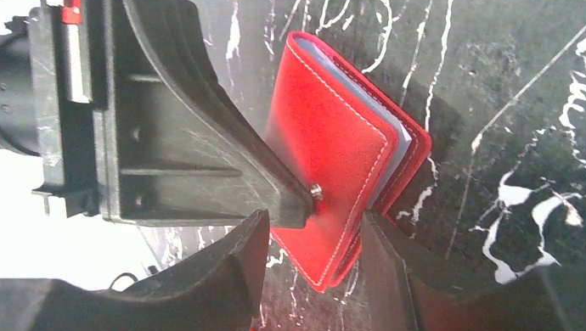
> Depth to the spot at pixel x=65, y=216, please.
14.5 cm
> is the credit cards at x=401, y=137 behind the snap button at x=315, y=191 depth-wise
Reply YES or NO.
NO
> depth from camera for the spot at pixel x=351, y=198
14.6 cm
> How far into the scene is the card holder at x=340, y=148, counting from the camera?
14.4 cm
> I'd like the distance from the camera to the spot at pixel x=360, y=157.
13.7 cm
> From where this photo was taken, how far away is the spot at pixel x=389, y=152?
12.6 cm
